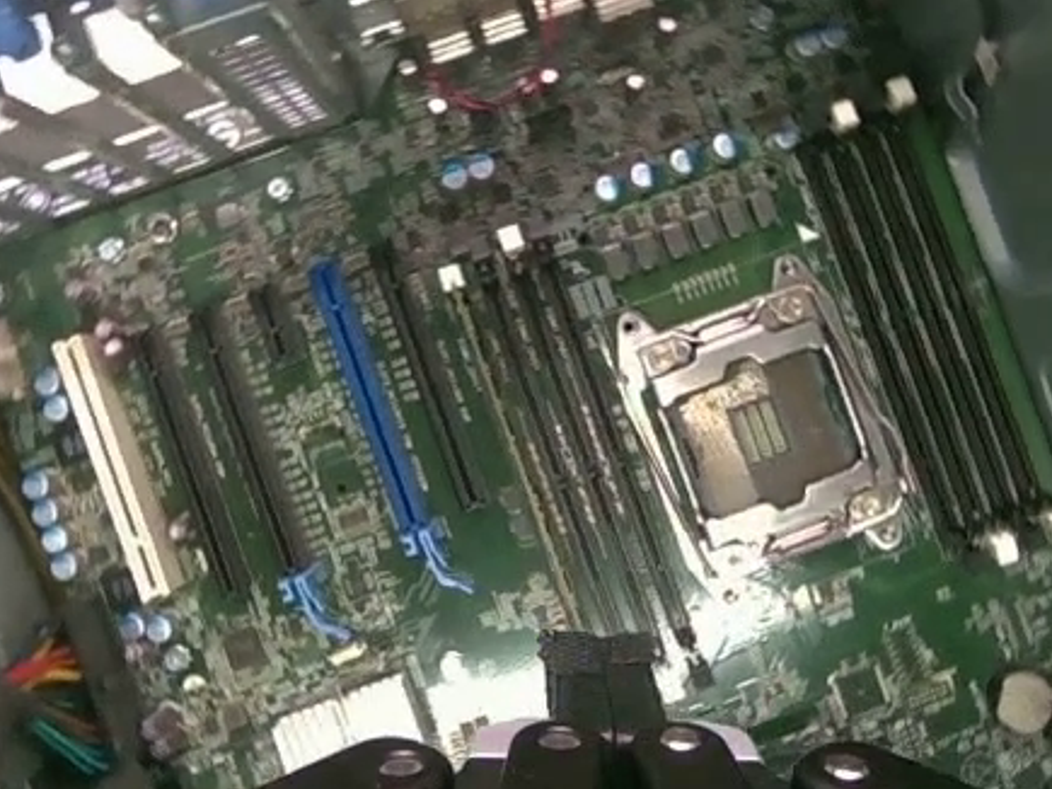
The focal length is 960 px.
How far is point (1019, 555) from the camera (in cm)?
31.7
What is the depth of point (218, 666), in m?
0.308
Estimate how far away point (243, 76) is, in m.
0.242
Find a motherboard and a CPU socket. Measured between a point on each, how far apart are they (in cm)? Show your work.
Motherboard: pixel (627, 349), depth ~ 31.5 cm
CPU socket: pixel (750, 398), depth ~ 31.4 cm
Gap across the image ~ 4.4 cm
Depth gap = 31.5 - 31.4 = 0.1 cm
Straight-line distance = sqrt(gap across the image**2 + depth gap**2) = sqrt(4.4**2 + 0.1**2) = 4.4 cm
